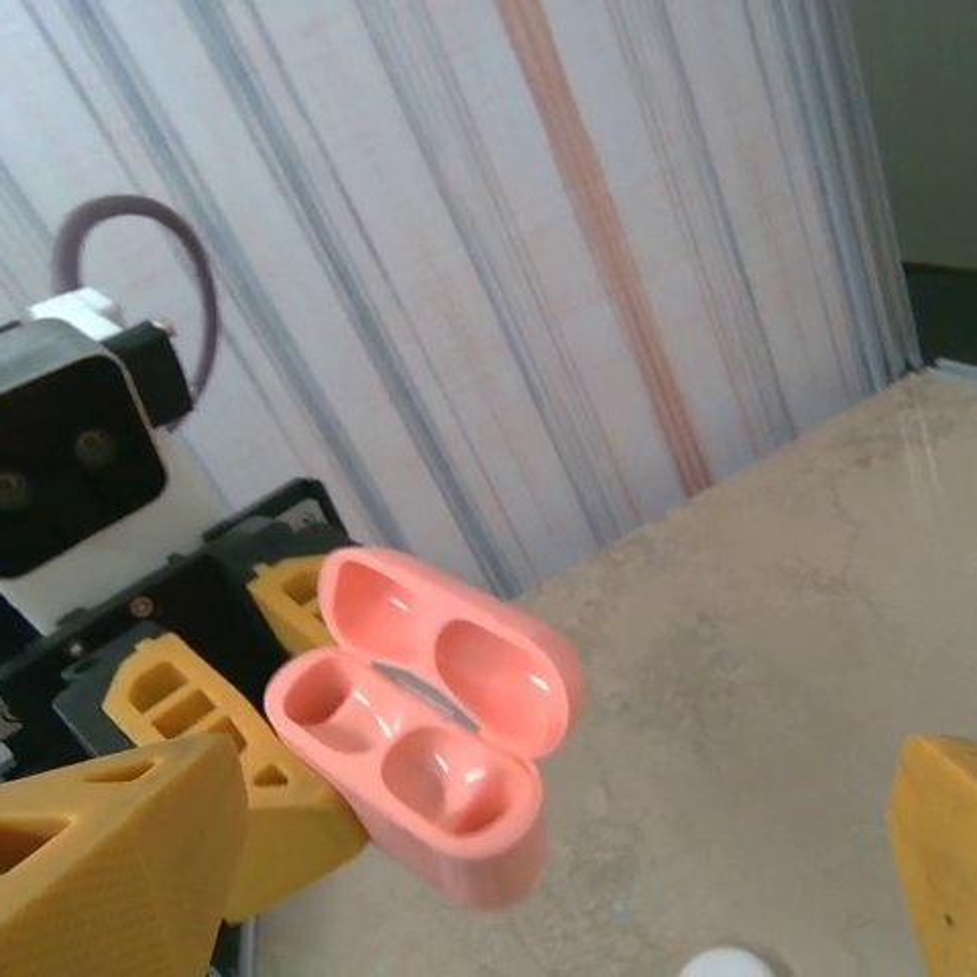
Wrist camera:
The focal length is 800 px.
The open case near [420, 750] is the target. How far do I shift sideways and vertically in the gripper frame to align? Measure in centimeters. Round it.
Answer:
To center the open case near [420, 750] on the tool axis, the gripper moves 3 cm to the left and 3 cm down.
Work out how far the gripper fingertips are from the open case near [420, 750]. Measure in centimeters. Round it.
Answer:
The fingertips are 5 cm from the open case near [420, 750].
